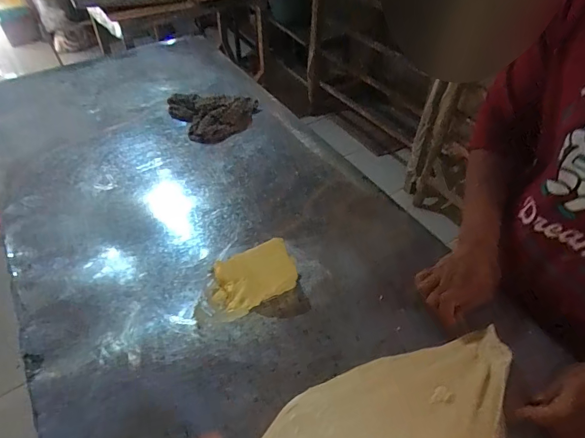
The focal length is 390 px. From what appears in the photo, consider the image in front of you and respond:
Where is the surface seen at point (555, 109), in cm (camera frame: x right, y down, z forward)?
(34.5, -14.4, 50.3)

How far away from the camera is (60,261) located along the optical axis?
64.8 cm

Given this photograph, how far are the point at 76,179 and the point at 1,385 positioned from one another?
1.275 m

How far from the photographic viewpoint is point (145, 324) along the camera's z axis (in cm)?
55.3

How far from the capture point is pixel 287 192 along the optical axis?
2.471 feet

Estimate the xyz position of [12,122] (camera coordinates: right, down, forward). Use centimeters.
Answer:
(-71.5, -24.7, 99.6)

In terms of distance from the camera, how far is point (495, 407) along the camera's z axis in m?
0.448

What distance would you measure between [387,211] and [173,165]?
455mm

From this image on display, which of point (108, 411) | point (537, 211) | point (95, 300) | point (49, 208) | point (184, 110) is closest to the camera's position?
point (108, 411)

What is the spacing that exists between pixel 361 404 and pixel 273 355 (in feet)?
0.452

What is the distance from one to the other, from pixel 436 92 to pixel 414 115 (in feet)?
2.484

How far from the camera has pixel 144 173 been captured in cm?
82.0

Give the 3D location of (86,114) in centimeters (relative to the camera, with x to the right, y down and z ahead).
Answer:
(-54.9, -27.8, 103.6)

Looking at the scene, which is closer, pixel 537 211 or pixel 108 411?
pixel 108 411

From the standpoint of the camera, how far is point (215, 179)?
781mm

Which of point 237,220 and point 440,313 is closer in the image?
point 440,313

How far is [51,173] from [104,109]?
269 millimetres

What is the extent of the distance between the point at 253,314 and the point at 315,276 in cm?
11.5

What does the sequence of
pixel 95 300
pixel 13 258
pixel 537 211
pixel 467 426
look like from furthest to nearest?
pixel 13 258 > pixel 95 300 > pixel 537 211 > pixel 467 426

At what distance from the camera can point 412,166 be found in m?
1.999

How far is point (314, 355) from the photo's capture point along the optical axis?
1.711ft

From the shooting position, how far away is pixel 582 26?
1.404ft

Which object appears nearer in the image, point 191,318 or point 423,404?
point 423,404
